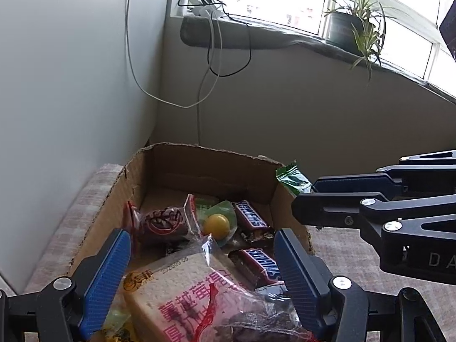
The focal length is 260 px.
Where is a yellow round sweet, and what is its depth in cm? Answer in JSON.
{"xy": [217, 225], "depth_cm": 24.9}
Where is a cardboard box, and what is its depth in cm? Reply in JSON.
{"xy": [159, 176], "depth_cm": 31.4}
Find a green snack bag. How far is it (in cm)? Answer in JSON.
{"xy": [289, 174], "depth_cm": 15.8}
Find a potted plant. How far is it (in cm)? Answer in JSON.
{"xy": [367, 32], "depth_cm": 46.9}
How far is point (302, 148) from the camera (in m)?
0.731
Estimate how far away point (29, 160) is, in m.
0.196
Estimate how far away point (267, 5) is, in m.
1.169
